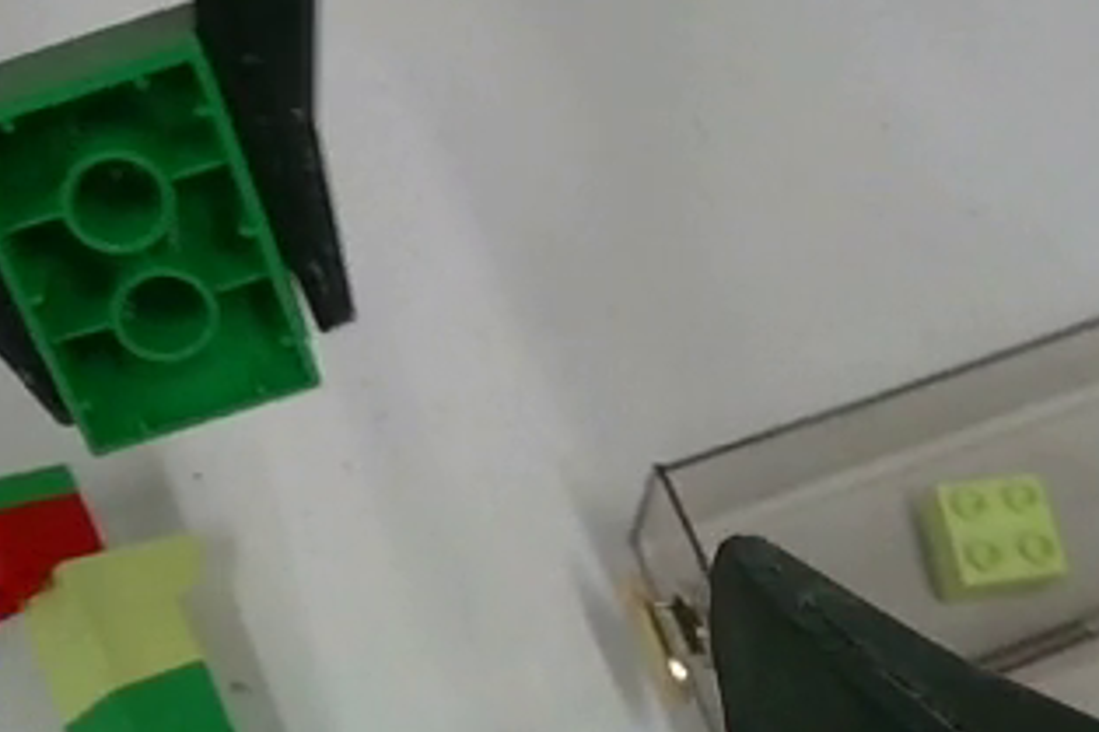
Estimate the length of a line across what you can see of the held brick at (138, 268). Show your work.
Physical span ≈ 5.0 cm
Endpoints: (55, 51), (197, 421)
Apparent span = √((197 − 55)² + (421 − 51)²) = 396 px
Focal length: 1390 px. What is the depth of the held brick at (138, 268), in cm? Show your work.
Depth = focal length × physical span ÷ apparent span = 1390 × 5.0 ÷ 396 = 17.6 cm
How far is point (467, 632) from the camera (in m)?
0.424
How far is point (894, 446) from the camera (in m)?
0.442
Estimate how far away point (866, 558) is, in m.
0.427
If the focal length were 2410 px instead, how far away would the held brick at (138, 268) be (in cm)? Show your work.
Depth = focal length × physical span ÷ apparent span = 2410 × 5.0 ÷ 396 = 30.4 cm
